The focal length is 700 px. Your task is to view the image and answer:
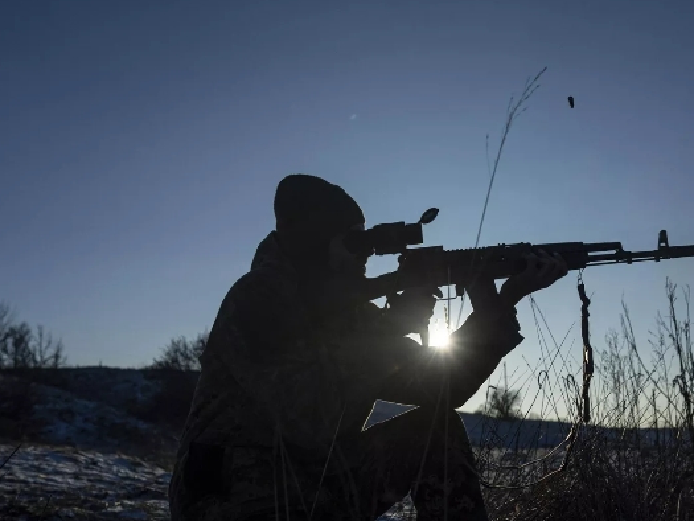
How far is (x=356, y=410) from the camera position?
8.52 ft

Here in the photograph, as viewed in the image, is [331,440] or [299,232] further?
[299,232]

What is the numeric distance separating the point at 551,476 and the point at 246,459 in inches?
55.3

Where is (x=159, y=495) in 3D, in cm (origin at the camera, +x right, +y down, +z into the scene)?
(-215, 271, 812)

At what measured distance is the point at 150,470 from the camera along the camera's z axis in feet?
35.5

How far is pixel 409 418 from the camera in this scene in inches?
106

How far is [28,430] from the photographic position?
1696cm

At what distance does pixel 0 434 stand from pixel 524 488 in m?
15.8

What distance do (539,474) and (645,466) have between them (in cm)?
53

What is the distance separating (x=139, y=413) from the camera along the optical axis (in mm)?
21454

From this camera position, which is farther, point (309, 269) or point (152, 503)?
point (152, 503)

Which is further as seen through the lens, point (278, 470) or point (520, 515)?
point (520, 515)

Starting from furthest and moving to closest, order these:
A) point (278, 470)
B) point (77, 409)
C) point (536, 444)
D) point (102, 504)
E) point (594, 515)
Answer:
point (77, 409) > point (102, 504) > point (536, 444) > point (594, 515) > point (278, 470)

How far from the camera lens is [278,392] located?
2354 mm

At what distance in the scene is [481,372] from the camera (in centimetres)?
265

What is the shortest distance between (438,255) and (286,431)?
3.68 feet

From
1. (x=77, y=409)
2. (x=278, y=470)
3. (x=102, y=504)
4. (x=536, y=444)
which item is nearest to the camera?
(x=278, y=470)

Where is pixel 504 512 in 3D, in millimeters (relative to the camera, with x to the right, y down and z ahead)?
(728, 1165, 3144)

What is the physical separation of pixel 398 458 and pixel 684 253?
2.06 meters

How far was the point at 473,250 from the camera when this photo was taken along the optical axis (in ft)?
10.1

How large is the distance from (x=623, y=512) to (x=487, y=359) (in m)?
0.96

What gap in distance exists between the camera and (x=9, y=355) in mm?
29005

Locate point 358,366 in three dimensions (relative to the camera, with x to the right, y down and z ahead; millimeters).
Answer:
(49, 420, 2738)
